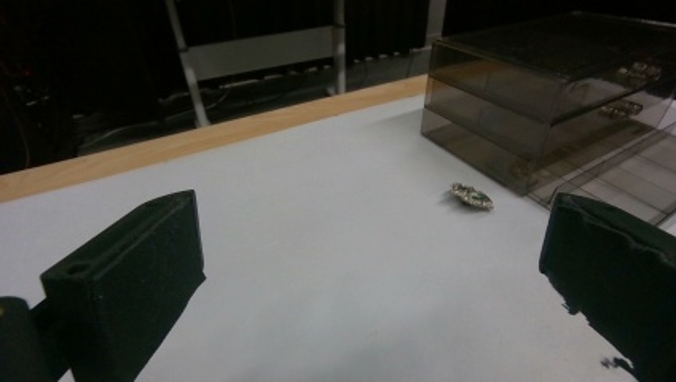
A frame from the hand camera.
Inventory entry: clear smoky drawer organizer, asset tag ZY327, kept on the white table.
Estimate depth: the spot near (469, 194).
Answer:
28.8 cm
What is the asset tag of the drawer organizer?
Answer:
The asset tag of the drawer organizer is ZY327.
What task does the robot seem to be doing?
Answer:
It seems to be reaching for a small shiny object on the table, perhaps to put it in the drawer unit.
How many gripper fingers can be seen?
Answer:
Two gripper fingers can be seen.
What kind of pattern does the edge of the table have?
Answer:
Light wood grain
